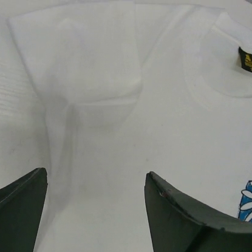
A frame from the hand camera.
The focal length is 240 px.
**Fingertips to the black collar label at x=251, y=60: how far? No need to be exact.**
12 in

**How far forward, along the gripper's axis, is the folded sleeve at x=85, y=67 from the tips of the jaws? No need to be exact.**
6 in

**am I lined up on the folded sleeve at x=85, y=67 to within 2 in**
yes

